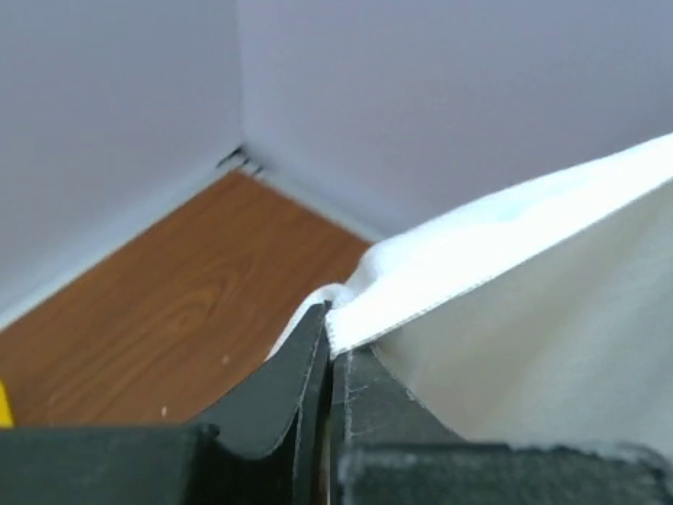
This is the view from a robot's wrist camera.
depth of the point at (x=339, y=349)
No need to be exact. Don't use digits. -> Four inches.
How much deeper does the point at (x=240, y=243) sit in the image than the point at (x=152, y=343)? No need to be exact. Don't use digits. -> Five inches.
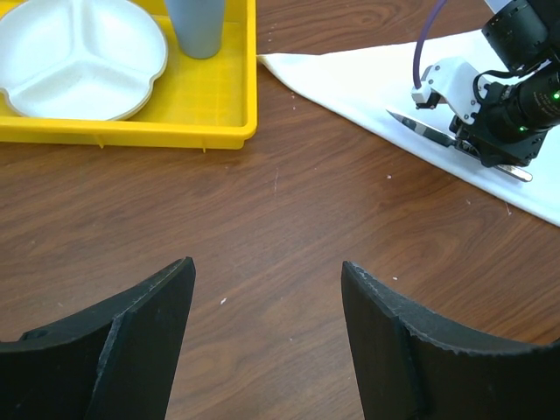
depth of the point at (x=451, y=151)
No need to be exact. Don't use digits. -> Twenty inches.
